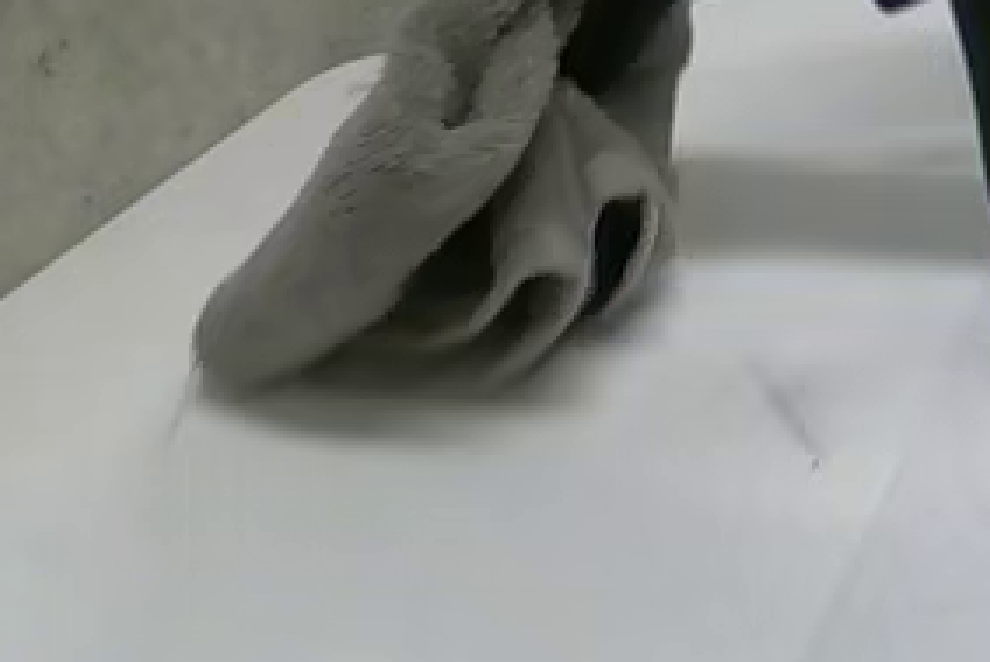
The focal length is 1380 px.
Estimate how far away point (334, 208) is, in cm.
48.6
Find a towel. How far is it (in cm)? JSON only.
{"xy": [484, 211], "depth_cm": 48.3}
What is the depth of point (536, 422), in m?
0.46
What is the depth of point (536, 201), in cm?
47.2
